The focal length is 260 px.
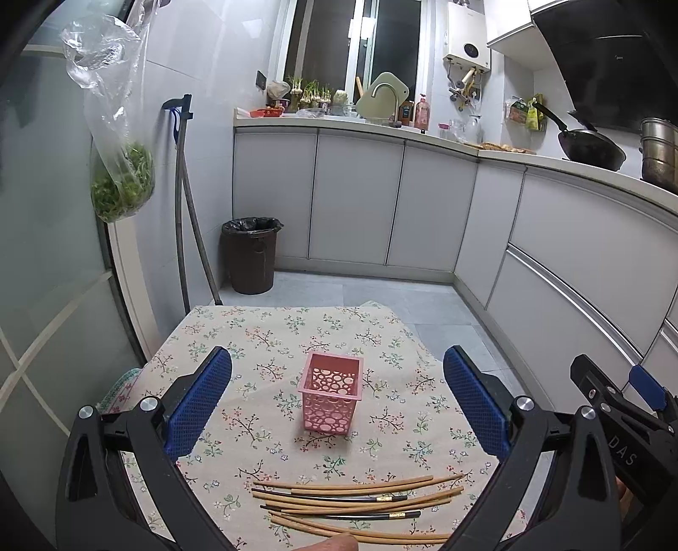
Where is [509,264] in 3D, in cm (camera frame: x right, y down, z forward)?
(68.4, -5.0, 88.5)

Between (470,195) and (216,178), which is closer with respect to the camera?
(216,178)

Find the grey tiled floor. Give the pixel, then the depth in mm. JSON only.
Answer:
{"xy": [415, 302], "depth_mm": 1220}

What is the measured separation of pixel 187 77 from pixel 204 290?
81.8 cm

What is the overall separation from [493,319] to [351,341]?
785 mm

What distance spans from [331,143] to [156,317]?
989 mm

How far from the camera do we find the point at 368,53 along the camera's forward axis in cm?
138.2

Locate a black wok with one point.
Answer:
(591, 149)

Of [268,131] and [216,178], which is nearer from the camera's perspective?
[216,178]

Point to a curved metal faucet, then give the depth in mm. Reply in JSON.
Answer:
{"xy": [396, 107], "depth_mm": 1349}

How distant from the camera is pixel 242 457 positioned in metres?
0.278

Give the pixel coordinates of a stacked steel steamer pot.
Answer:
(659, 152)

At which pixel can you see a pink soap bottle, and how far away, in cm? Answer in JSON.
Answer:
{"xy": [420, 114], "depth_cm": 147.1}

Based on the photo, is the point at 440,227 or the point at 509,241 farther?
the point at 440,227

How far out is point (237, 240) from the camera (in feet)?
3.319

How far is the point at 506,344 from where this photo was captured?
861 mm

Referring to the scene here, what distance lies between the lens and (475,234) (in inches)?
45.89

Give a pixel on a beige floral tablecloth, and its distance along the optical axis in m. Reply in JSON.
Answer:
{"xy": [262, 339], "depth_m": 0.501}

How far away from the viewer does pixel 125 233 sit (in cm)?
35.0

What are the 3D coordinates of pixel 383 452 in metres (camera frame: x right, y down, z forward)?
(0.064, 0.252, 0.310)

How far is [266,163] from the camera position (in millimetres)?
1111

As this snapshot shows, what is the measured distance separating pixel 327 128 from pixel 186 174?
0.695m

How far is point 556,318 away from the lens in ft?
1.990
